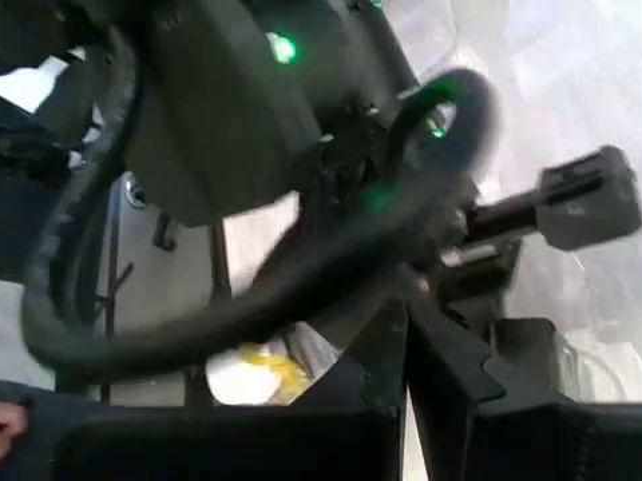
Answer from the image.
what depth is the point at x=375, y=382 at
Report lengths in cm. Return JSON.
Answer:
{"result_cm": 6.3}
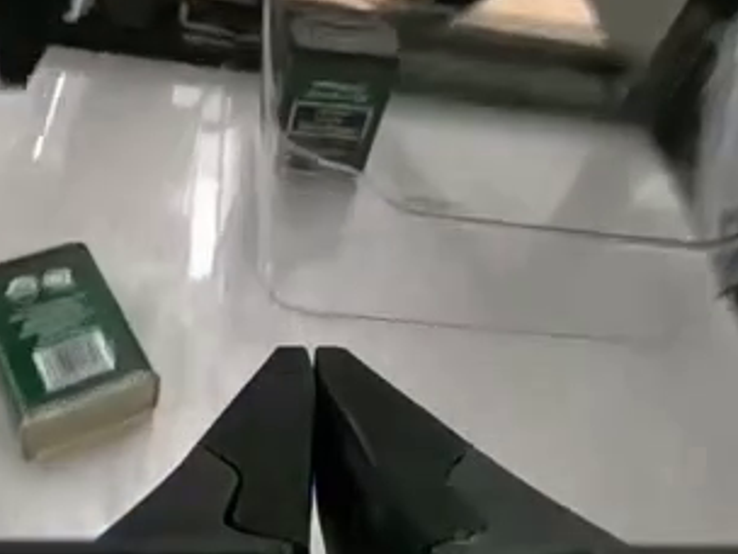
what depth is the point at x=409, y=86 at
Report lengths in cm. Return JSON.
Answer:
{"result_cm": 53.1}
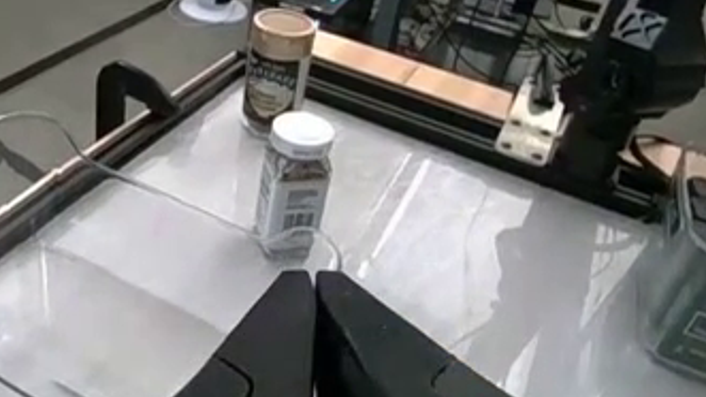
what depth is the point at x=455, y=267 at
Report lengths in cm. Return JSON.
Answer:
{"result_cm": 58.0}
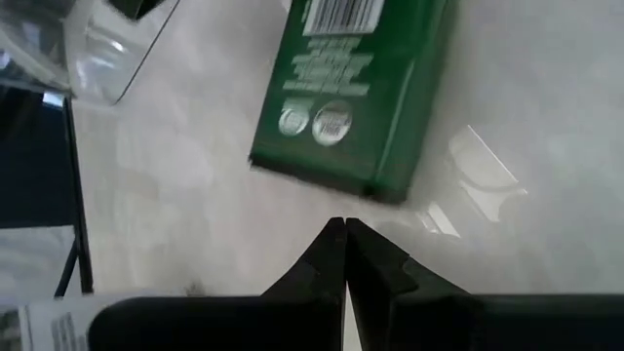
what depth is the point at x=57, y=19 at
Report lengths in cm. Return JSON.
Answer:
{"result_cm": 37.6}
